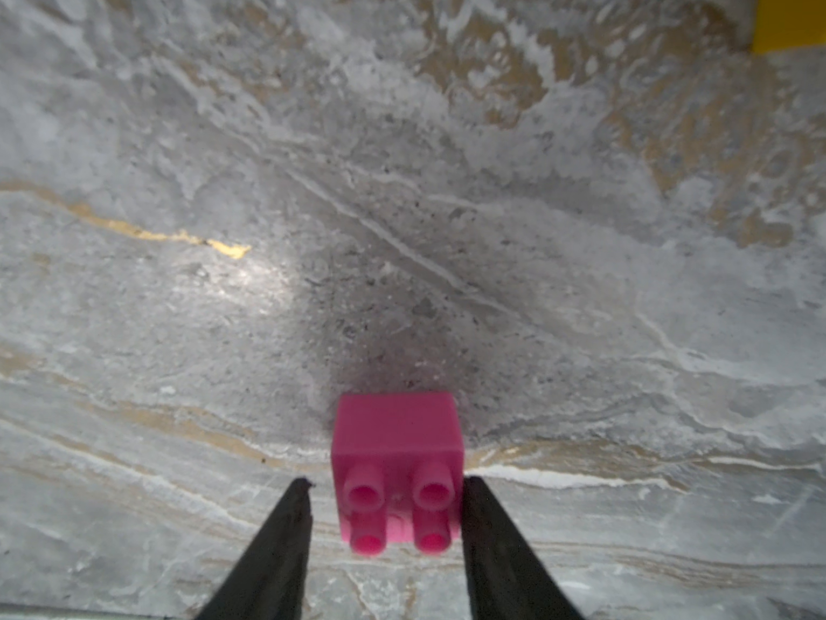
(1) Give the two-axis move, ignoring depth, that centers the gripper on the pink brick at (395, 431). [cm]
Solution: 0.1 cm to the right; 2.0 cm up
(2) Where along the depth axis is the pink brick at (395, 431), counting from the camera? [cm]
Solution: approximately 8.9 cm
